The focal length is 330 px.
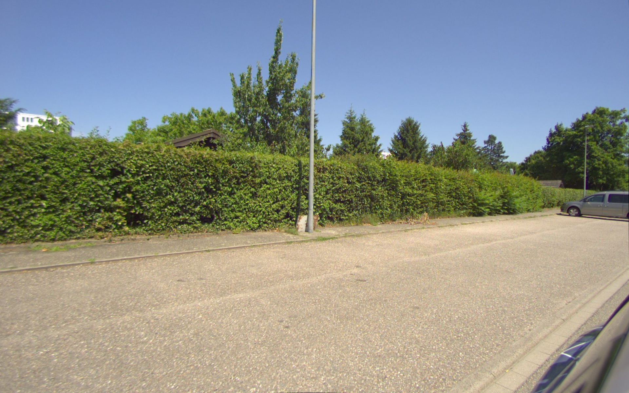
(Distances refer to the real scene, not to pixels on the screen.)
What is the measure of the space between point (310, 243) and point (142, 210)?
4.02 meters

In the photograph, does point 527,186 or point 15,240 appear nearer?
point 15,240

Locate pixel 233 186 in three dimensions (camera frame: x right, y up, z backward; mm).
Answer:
(-2075, 169, -8775)

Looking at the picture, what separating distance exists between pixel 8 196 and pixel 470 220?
612 inches

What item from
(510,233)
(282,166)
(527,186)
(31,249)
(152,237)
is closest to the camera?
(31,249)

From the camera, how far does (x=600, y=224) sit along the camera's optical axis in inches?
651

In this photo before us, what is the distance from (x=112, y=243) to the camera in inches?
271

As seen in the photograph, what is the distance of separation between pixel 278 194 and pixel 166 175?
3166mm

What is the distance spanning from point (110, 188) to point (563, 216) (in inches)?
941

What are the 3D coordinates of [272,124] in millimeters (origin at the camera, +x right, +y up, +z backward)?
(-1445, 2501, -12310)

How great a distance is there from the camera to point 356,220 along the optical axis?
11740 millimetres

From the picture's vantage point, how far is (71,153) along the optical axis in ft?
21.7

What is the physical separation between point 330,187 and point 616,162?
184ft

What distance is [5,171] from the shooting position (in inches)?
235

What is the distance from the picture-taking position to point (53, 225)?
6522mm

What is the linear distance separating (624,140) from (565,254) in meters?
58.0

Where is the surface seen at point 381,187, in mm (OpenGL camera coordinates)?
(2708, 208, -12453)

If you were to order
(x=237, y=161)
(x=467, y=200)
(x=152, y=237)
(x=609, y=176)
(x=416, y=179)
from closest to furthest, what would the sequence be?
(x=152, y=237) → (x=237, y=161) → (x=416, y=179) → (x=467, y=200) → (x=609, y=176)

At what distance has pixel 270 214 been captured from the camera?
9.64 m

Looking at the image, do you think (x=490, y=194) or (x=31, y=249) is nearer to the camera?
(x=31, y=249)

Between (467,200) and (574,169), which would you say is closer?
(467,200)

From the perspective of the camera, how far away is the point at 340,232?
9561mm

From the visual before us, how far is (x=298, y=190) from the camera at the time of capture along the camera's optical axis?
396 inches
